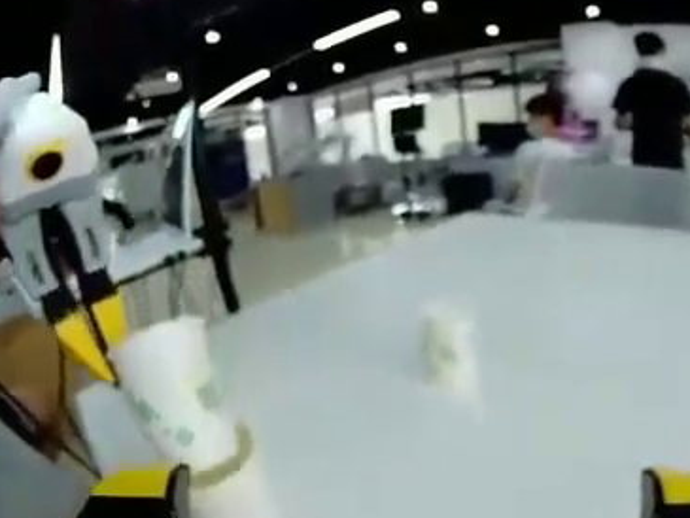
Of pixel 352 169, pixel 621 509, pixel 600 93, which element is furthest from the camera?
pixel 352 169

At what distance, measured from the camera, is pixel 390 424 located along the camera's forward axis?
0.355 metres

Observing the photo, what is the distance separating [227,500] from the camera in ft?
0.626

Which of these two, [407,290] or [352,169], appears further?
[352,169]

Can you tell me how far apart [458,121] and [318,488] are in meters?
5.877

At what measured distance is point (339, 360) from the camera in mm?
495

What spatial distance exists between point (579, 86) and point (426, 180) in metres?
2.984

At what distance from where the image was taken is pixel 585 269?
0.638 m

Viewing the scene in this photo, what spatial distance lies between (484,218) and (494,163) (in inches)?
132.32

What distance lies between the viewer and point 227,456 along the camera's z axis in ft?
0.674

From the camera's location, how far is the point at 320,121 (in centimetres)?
579.7

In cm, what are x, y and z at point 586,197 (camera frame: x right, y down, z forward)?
(67.6, -19.1, 98.4)

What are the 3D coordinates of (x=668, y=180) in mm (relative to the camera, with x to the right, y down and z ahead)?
(845, -238, 804)

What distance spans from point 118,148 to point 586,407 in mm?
6544

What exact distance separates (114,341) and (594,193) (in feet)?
3.780

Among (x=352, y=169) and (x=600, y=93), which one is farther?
(x=352, y=169)

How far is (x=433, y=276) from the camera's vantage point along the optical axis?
2.382 feet

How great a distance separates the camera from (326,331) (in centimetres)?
58.3

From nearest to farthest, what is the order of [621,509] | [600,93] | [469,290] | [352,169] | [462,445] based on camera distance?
1. [621,509]
2. [462,445]
3. [469,290]
4. [600,93]
5. [352,169]

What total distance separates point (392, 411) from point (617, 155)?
10.205ft

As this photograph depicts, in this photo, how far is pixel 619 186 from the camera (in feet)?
2.989

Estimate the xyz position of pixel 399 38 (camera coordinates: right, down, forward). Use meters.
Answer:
(0.678, -3.271, 5.265)
